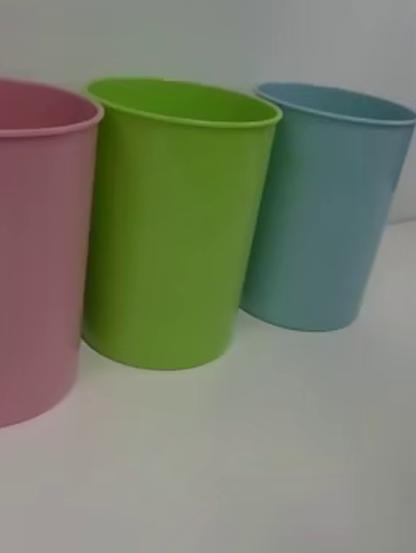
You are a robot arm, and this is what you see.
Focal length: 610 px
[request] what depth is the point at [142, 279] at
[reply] 49.8 cm.
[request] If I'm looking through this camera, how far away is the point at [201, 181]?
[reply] Around 45.9 cm.
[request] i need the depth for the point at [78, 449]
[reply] 43.6 cm or so.
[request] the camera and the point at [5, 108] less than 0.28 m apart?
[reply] no
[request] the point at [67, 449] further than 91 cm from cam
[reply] no
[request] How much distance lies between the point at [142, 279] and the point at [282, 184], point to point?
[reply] 16.6 cm
